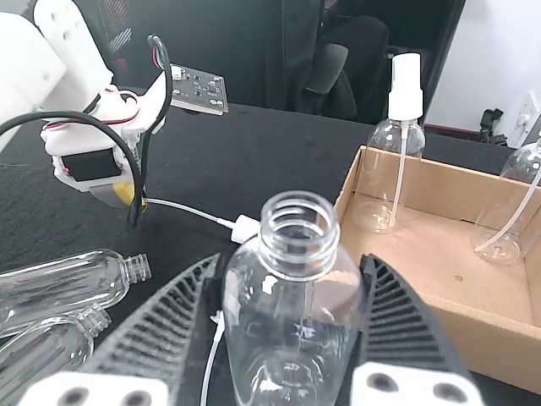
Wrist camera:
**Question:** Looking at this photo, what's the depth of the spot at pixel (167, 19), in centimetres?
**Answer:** Approximately 67.4 cm.

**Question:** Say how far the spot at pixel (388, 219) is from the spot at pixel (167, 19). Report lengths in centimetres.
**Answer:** Close to 55.6 cm.

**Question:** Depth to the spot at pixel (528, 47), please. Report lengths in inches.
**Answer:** That's 46.0 in.

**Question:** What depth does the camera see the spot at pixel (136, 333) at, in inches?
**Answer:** Around 3.6 in.

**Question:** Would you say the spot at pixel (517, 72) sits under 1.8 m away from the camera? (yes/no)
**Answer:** Yes.

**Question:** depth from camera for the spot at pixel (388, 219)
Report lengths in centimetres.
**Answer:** Depth: 32.4 cm.

